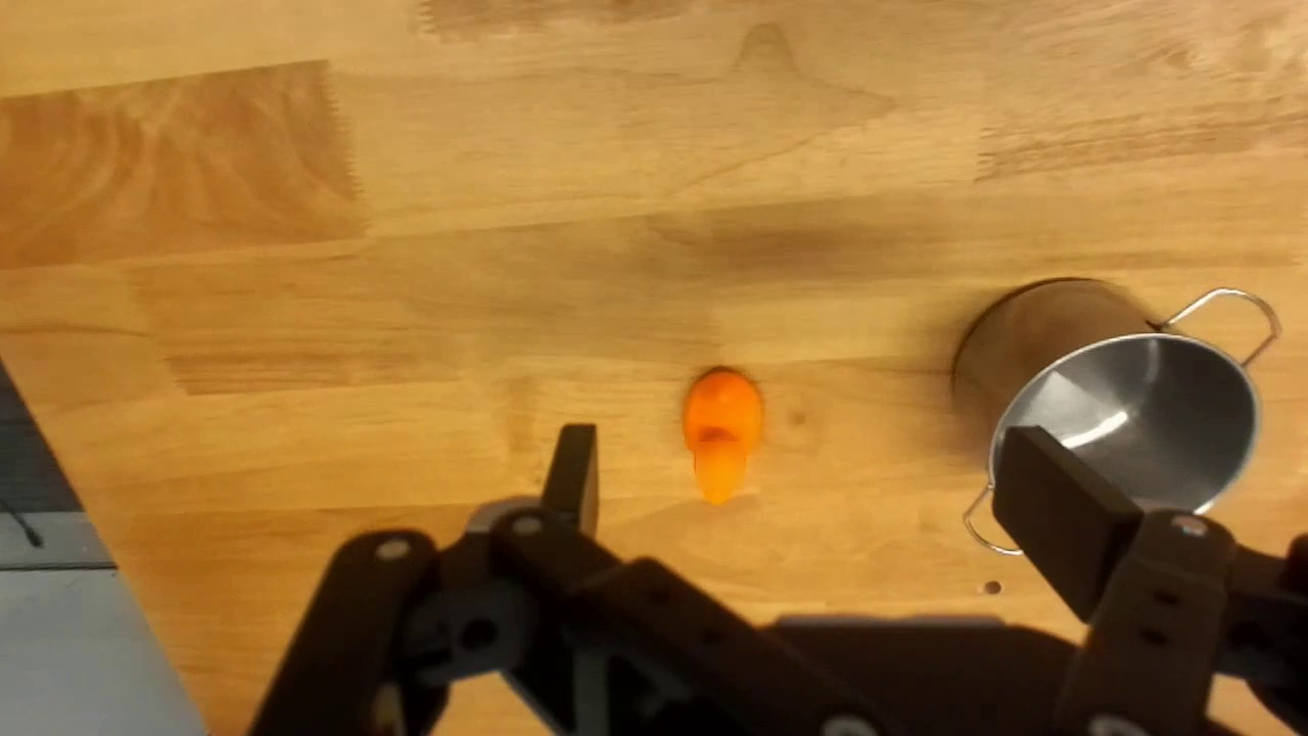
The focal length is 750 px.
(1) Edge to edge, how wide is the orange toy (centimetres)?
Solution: 3.5 cm.
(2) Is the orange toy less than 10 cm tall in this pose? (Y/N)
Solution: Y.
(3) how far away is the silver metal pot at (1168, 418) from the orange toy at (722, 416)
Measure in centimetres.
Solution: 20.0 cm.
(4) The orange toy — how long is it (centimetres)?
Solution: 6.3 cm.
